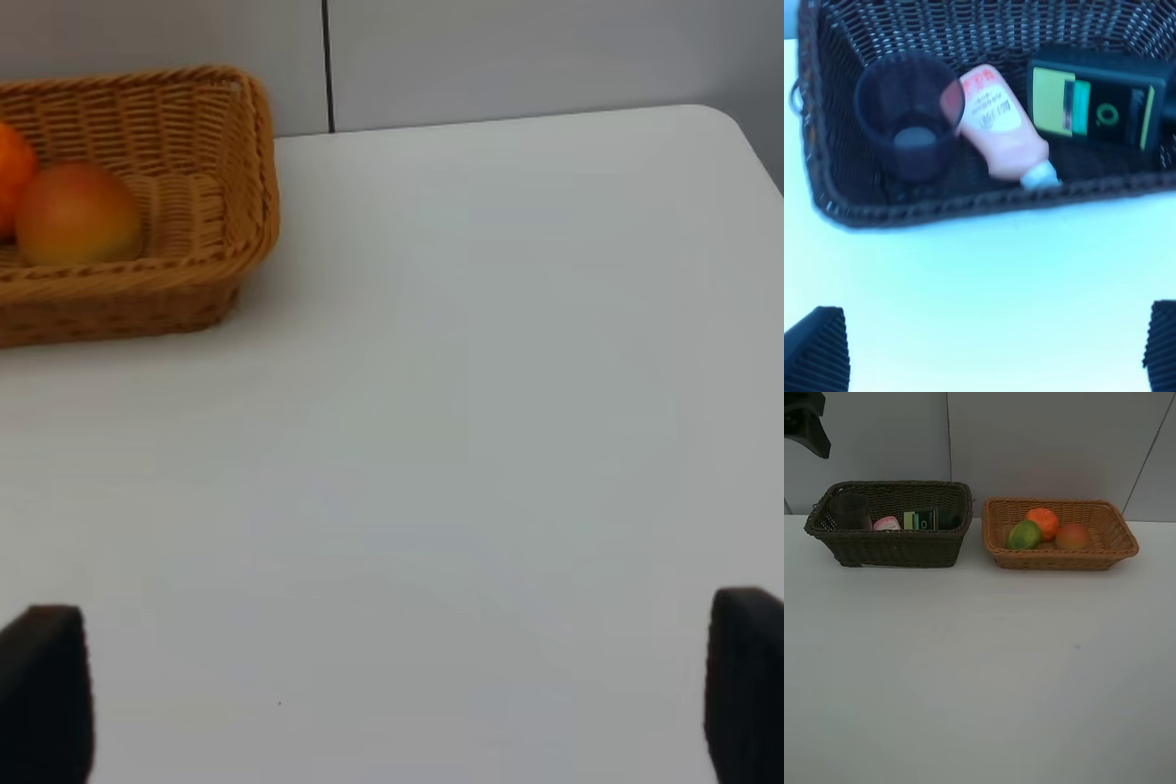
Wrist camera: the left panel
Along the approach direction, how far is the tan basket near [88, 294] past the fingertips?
Something like 37 centimetres.
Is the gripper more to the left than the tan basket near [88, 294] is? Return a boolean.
False
